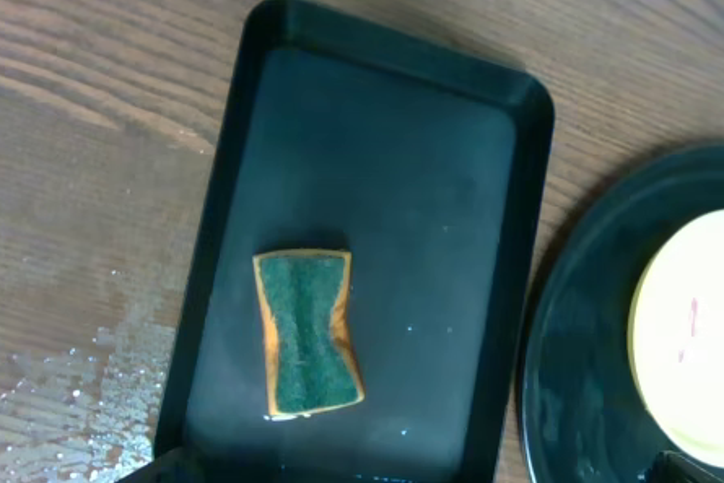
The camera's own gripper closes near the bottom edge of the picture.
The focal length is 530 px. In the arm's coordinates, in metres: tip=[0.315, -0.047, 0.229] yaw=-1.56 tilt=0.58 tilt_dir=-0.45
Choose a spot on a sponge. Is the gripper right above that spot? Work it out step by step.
Sponge: at (314, 386)
Going straight down, the gripper lands at: (318, 373)
Gap right in the picture ≈ -0.001 m
Gap up in the picture ≈ -0.008 m
Picture right, in the arm's axes = (cos(yaw), sin(yaw)) = (cos(-1.56), sin(-1.56)) = (0.011, -1.000)
Picture up, in the arm's axes = (-sin(yaw), cos(yaw)) = (1.000, 0.011)
Move = gap right × picture right + gap up × picture up = -0.001 × (0.011, -1.000) + (-0.008) × (1.000, 0.011) = (-0.008, 0.001) m
Target = tip + move = (0.315, -0.047) + (-0.008, 0.001) = (0.307, -0.046) m
Distance to move = √((-0.008)² + 0.001²) = 0.008 m
Lined up (within 0.02 m)? 0.008 < 0.02, so yes
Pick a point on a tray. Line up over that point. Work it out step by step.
Tray: at (386, 135)
Going straight down, the gripper lands at: (318, 373)
Gap right in the picture ≈ 0.043 m
Gap up in the picture ≈ 0.147 m
Picture right, in the arm's axes = (cos(yaw), sin(yaw)) = (cos(-1.56), sin(-1.56)) = (0.011, -1.000)
Picture up, in the arm's axes = (-sin(yaw), cos(yaw)) = (1.000, 0.011)
Move = gap right × picture right + gap up × picture up = 0.043 × (0.011, -1.000) + 0.147 × (1.000, 0.011) = (0.147, -0.041) m
Target = tip + move = (0.315, -0.047) + (0.147, -0.041) = (0.462, -0.088) m
Distance to move = √(0.147² + (-0.041)²) = 0.153 m
Lined up to begin with (within 0.02 m)? 0.153 ≥ 0.02, so no
